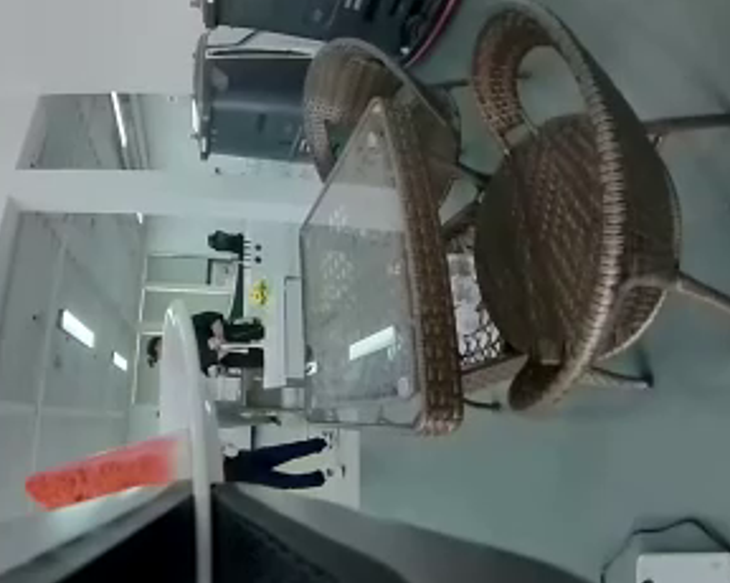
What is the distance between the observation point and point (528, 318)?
72.5 centimetres

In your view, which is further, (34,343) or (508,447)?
(34,343)

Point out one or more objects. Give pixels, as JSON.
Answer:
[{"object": "wedge", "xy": [100, 475]}, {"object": "plate", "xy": [193, 394]}]

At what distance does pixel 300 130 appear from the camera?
1.966m

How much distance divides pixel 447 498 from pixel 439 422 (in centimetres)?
105.0

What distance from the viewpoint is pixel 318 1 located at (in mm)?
1349

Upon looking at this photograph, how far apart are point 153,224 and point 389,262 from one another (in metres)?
6.596

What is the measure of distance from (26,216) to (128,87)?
140.2 centimetres

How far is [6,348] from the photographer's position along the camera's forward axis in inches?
79.00

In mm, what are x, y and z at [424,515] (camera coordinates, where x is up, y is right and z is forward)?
(-880, 285, 1497)

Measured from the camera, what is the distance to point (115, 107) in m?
3.843

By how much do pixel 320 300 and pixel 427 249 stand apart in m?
0.482

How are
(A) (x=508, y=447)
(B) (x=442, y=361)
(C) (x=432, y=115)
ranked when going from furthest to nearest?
(A) (x=508, y=447), (C) (x=432, y=115), (B) (x=442, y=361)

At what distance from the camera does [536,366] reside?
2.135 ft

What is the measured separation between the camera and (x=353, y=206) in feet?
2.826

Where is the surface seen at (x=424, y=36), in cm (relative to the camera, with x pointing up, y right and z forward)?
(105.7, 31.7, 154.6)

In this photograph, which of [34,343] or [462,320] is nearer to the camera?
[462,320]

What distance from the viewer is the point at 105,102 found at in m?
3.736
